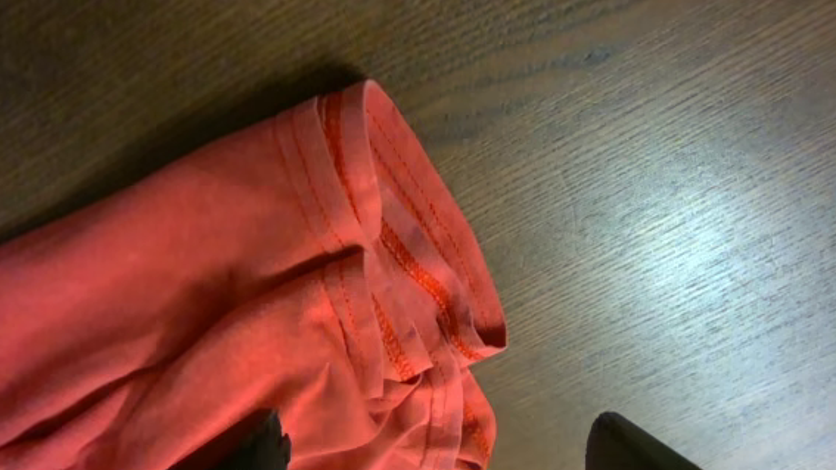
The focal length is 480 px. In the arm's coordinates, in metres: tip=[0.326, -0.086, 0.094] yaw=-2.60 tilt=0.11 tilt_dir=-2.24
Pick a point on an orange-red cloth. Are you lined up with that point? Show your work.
Orange-red cloth: at (267, 283)
Going straight down, the gripper lands at: (412, 261)
Offset right in the image ≈ -0.050 m
Offset up in the image ≈ -0.001 m
Image right, in the arm's axes = (cos(yaw), sin(yaw)) = (cos(-2.60), sin(-2.60)) = (-0.857, -0.516)
Image up, in the arm's axes = (-sin(yaw), cos(yaw)) = (0.516, -0.857)
Move = offset right × image right + offset up × image up = -0.050 × (-0.857, -0.516) + (-0.001) × (0.516, -0.857) = (0.042, 0.027) m
New position = tip + move = (0.326, -0.086) + (0.042, 0.027) = (0.368, -0.059) m
Distance to move = √(0.042² + 0.027²) = 0.050 m
Lined up (within 0.02 m)? 0.050 ≥ 0.02, so no
